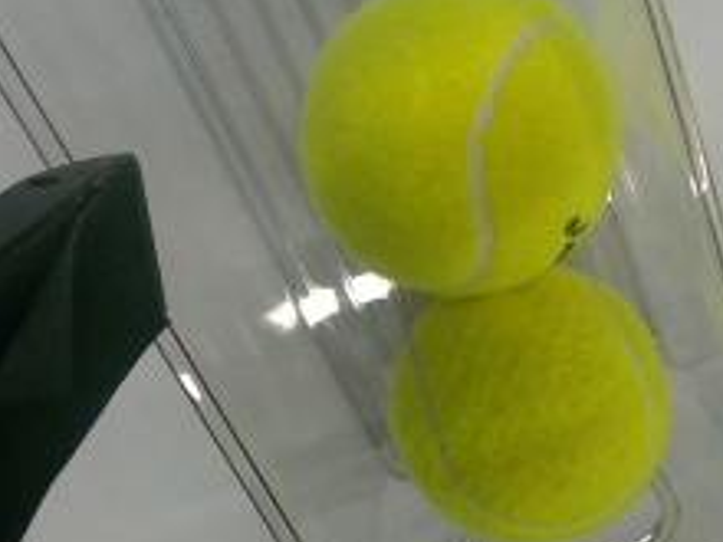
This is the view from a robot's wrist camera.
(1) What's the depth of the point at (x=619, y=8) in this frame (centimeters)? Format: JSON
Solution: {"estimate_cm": 17.7}
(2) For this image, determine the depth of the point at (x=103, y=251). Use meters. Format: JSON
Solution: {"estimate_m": 0.085}
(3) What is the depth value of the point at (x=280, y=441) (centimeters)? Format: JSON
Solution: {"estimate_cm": 18.2}
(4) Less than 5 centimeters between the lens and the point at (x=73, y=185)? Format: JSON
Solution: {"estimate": false}
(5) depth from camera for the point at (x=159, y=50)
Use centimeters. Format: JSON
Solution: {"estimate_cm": 17.6}
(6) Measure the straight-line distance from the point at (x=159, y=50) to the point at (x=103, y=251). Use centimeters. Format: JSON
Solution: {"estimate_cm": 10.6}
